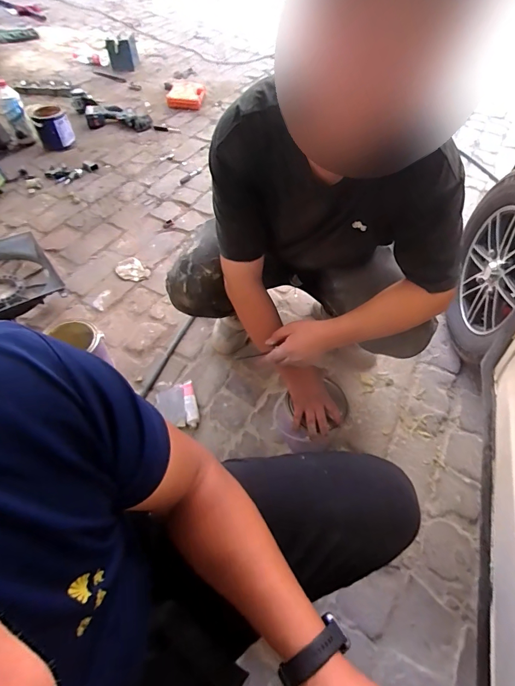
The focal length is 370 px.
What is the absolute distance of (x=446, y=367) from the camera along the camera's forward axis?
1201mm

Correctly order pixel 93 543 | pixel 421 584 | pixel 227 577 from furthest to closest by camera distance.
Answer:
1. pixel 421 584
2. pixel 227 577
3. pixel 93 543

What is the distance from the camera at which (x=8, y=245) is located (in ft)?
4.44

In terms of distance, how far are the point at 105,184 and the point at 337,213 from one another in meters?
1.43

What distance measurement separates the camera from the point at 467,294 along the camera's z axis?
116.0 centimetres

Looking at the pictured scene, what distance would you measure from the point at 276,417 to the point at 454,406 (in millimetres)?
534

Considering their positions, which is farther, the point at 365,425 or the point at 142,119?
the point at 142,119

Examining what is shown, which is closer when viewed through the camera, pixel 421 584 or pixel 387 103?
pixel 387 103

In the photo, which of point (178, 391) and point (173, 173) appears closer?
point (178, 391)

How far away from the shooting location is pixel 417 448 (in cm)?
101.4

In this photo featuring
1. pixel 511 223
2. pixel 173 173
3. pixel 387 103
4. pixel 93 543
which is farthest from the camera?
pixel 173 173

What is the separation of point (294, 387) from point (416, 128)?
55.2 centimetres

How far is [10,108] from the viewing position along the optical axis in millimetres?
1755

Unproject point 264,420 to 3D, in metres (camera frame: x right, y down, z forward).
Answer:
(0.019, 0.217, 1.041)

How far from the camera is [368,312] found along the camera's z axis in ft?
2.46

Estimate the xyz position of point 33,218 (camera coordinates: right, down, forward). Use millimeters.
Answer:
(-899, -498, 1483)

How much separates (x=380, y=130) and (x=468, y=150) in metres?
1.99

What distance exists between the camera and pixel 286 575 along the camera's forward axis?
1.344 feet

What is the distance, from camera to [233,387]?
1.10 m

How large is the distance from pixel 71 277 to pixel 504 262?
1.38 meters

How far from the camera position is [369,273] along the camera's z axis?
2.955ft

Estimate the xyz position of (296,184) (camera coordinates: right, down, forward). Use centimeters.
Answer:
(6.9, -28.4, 66.4)

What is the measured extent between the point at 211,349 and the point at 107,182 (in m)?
1.10
